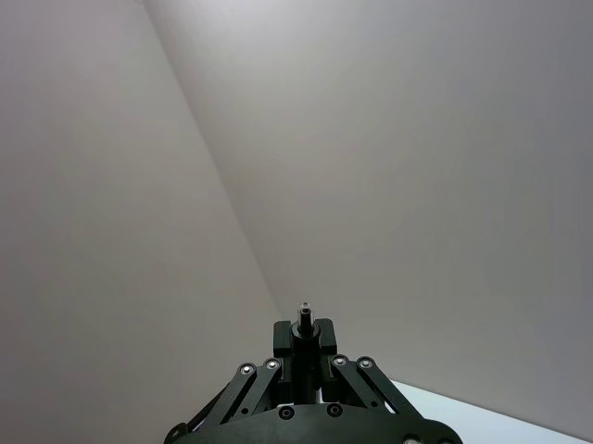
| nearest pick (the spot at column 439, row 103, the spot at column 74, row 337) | the spot at column 439, row 103 |
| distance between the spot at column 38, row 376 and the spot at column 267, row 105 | 691 mm |
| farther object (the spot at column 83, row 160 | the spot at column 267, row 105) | the spot at column 83, row 160 |
